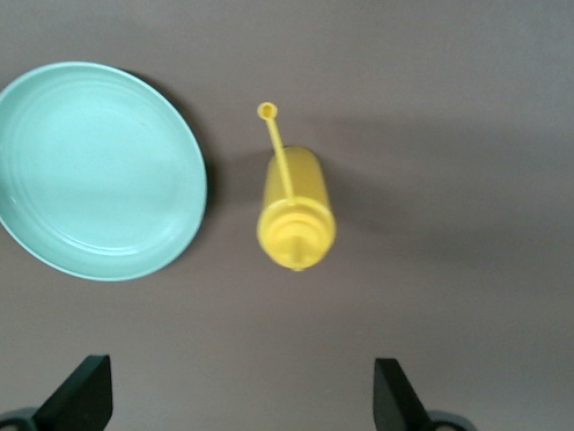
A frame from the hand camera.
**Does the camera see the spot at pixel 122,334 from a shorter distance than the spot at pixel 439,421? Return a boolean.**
false

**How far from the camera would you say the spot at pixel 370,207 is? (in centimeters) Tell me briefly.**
Roughly 42.3 cm from the viewpoint.

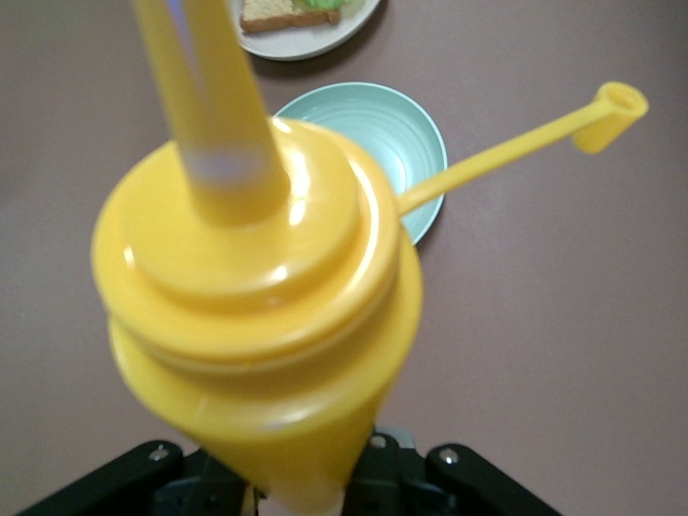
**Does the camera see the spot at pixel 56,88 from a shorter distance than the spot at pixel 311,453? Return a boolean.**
false

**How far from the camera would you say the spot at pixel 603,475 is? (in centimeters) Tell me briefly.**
Roughly 30.1 cm from the viewpoint.

